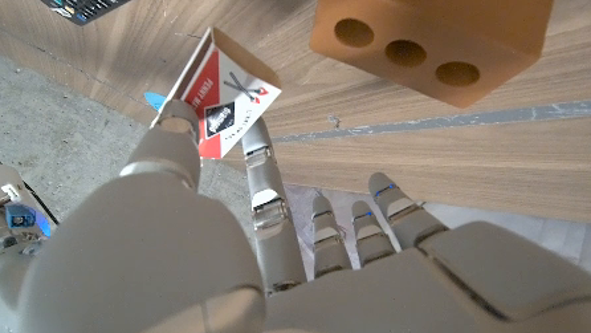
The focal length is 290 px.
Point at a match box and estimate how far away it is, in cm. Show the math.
Position in the image: (217, 92)
Edge pixels: (184, 68), (251, 127)
Span in the image = sqrt((251 - 184)^2 + (127 - 68)^2) = 89 px
Physical span: about 3.7 cm
Distance = focal length * physical span / span in the image = 290 * 3.7 / 89 = 12.1 cm
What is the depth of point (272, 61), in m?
0.28
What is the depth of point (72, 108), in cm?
72.6
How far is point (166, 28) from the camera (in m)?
0.29
